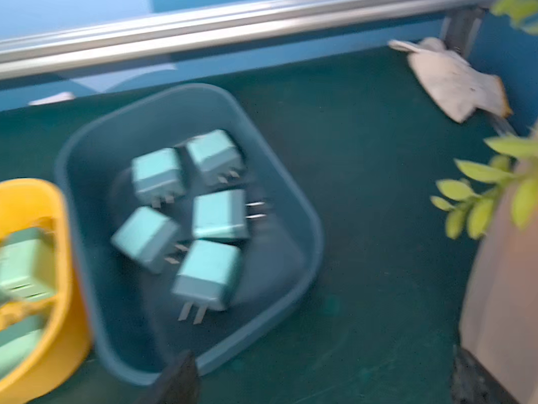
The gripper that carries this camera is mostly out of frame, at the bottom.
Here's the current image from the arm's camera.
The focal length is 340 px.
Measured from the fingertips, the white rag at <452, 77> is 42 cm away.
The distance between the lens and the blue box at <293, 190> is 28 cm.
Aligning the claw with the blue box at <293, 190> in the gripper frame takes 2 cm left and 4 cm down.
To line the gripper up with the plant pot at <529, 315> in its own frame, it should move 10 cm right and 4 cm down.
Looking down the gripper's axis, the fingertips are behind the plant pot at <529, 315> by 6 cm.
